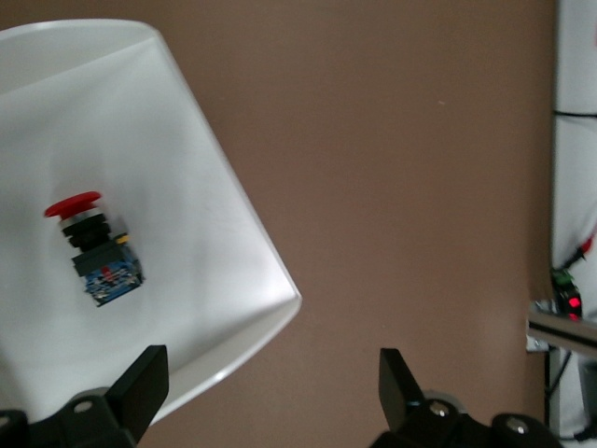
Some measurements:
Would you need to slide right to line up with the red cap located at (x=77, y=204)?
No.
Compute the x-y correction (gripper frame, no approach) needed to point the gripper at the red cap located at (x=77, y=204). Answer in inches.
Left by 6.7 inches, up by 2.4 inches.
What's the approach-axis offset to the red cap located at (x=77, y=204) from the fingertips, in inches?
About 5.4 inches.
